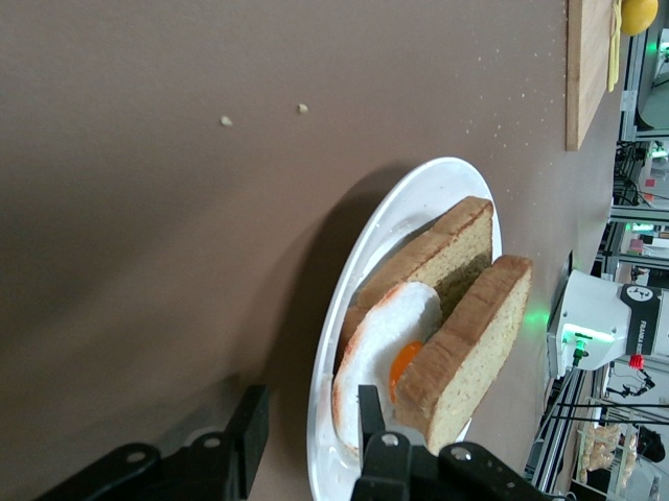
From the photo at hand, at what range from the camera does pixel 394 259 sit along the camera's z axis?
0.23 metres

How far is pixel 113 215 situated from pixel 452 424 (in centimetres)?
17.9

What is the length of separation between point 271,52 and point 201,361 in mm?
121

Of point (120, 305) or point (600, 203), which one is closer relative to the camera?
point (120, 305)

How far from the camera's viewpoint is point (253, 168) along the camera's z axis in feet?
0.52

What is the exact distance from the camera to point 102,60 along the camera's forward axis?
11.2cm

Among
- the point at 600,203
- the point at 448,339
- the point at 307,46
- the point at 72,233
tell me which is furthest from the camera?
the point at 600,203

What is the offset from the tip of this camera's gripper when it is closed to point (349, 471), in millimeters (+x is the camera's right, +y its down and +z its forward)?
(16, 49, 42)

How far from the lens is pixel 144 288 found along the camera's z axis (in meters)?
0.13

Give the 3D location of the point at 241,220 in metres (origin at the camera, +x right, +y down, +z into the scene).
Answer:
(-0.037, -0.013, 0.157)

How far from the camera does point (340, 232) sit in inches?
8.11

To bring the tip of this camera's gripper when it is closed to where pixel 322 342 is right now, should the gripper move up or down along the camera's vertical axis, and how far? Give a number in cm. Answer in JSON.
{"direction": "up", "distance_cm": 2.8}

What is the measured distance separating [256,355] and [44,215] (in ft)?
0.31

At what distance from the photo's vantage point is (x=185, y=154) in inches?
5.30

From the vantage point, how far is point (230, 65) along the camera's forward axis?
0.14 m

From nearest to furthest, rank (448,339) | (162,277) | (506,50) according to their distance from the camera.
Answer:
1. (162,277)
2. (448,339)
3. (506,50)

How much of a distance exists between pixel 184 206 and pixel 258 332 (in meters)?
0.06

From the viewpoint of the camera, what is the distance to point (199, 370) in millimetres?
151

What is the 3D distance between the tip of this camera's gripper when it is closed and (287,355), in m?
0.03

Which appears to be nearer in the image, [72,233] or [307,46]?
[72,233]

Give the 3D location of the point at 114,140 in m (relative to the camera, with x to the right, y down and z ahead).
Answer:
(-0.065, -0.033, 0.117)

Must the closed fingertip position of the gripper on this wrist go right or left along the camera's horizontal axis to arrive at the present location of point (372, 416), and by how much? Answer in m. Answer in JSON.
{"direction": "right", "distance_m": 0.022}

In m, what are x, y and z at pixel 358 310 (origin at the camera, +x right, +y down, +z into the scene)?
(0.010, 0.027, 0.201)

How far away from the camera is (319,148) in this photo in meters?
0.18

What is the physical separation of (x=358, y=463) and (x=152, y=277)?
151 millimetres

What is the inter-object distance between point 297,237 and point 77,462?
0.364ft

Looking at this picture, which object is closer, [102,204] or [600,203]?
[102,204]
